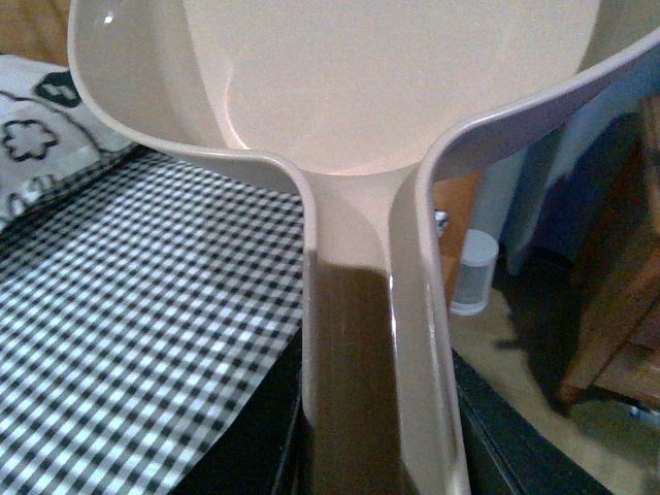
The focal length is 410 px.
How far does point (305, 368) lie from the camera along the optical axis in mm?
76

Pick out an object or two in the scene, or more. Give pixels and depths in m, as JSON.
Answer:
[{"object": "bed", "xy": [135, 341], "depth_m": 0.407}, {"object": "beige dustpan", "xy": [392, 72], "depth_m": 0.179}]

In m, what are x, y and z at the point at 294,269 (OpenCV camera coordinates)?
(-0.039, 0.019, 0.462)

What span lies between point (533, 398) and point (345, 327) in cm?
97.0

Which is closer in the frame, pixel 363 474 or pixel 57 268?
pixel 363 474

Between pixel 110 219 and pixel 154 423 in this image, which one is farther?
pixel 110 219

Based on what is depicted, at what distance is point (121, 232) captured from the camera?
1.753 ft

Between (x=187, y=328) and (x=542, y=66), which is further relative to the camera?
(x=187, y=328)

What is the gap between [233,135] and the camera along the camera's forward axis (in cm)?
19.5

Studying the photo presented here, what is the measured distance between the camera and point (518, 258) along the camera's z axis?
1177 millimetres

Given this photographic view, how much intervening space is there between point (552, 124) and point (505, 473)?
0.279 feet

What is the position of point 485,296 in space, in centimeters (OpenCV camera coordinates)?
(41.9, 11.7, 110.5)

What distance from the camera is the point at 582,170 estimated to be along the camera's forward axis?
940 millimetres

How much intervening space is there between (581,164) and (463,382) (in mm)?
1030

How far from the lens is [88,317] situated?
42.5cm

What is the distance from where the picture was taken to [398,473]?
8.1 cm

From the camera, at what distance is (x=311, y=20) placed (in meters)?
0.193

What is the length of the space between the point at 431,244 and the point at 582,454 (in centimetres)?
92.8
